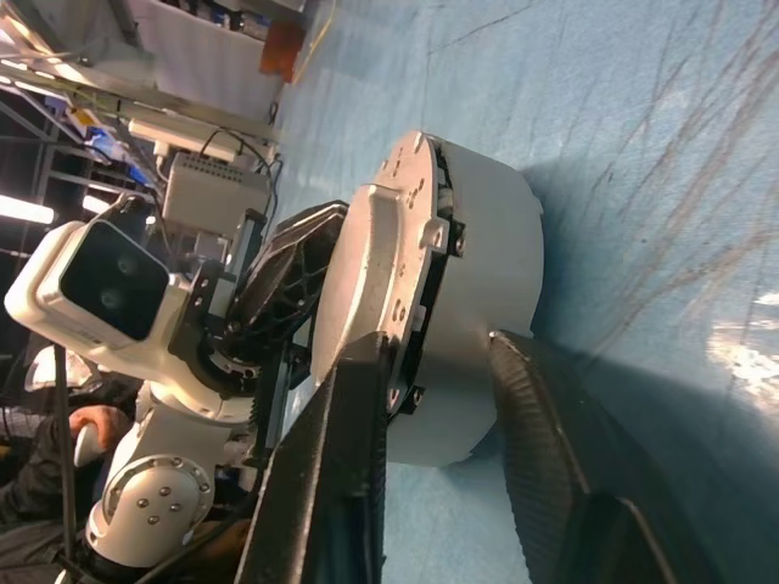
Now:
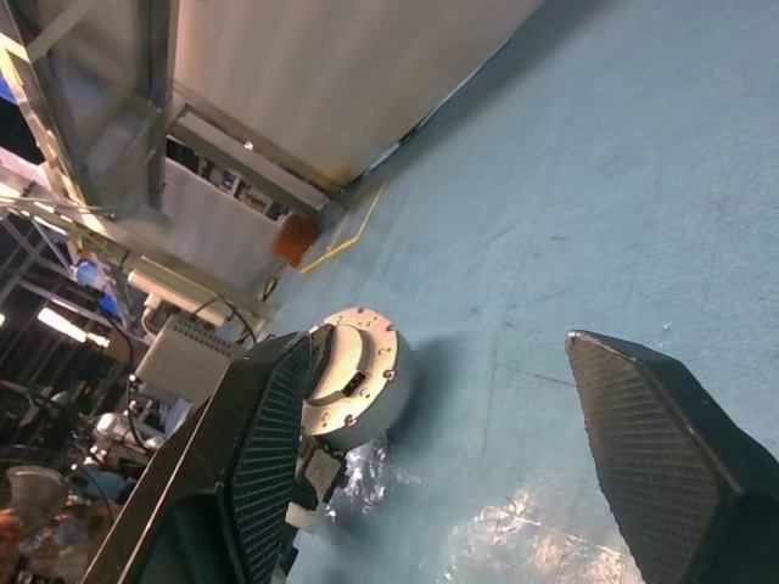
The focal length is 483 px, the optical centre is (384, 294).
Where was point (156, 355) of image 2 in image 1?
[174, 193]
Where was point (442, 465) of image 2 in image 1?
hidden
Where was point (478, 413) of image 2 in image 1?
[421, 103]
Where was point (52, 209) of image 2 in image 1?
[25, 66]
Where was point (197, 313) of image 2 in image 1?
[205, 150]
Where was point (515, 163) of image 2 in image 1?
out of view
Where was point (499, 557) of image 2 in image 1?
hidden
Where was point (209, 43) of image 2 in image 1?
out of view
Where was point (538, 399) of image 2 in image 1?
[464, 54]
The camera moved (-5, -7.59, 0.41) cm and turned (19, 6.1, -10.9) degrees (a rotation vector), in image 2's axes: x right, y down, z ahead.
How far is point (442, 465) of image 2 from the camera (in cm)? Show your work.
In image 1: hidden, so can't triangulate
Estimated depth ≈ 26.8 cm
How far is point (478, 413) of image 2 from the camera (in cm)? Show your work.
In image 1: (421, 103)
Lens distortion: small
With the camera's turn undone = (421, 103) rotated by (-19, -6.1, 10.9) degrees = (387, 277)
Parallax in y = 277 - 413 = -136 px
Pixels from centre = 277 - 294 = -17 px
Depth = (focal length * move down - pixels from centre * move ahead) / parallax = (483 * (-7.59) - (-17) * 0.41) / (-136) = (-3665.97 - (-6.97)) / (-136) = -3659 / (-136) = 26.9 cm
